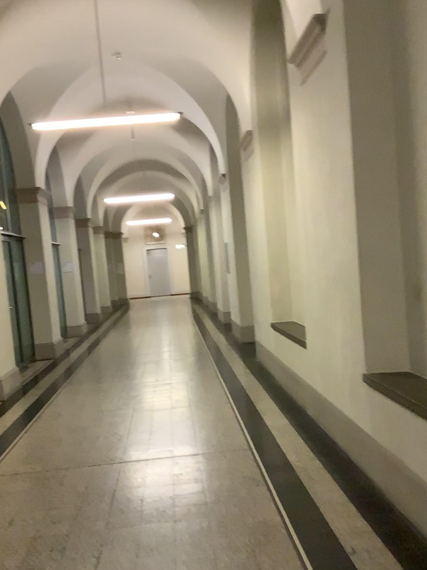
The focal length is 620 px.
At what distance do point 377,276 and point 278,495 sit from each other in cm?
149

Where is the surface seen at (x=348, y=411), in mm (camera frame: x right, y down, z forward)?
(950, 887, 4361)

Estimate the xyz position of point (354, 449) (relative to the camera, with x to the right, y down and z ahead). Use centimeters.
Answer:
(99, 115, 433)

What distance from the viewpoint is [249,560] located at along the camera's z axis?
302cm

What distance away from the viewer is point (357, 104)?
3.82 m

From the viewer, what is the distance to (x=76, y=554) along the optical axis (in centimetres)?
322

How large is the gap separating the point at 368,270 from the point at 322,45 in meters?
1.59

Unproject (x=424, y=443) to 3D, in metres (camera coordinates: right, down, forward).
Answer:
(1.04, 0.78, 3.05)

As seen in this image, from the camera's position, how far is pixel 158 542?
3.28 metres

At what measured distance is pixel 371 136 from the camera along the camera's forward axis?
381 centimetres

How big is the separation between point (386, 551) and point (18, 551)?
1924 millimetres

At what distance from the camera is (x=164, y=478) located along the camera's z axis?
425cm

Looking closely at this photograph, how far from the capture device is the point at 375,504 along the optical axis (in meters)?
3.59

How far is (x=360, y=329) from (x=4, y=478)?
2792mm

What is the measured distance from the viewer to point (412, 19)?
11.2 feet

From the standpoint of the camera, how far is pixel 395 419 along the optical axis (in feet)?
11.4

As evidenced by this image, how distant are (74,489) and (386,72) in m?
3.33
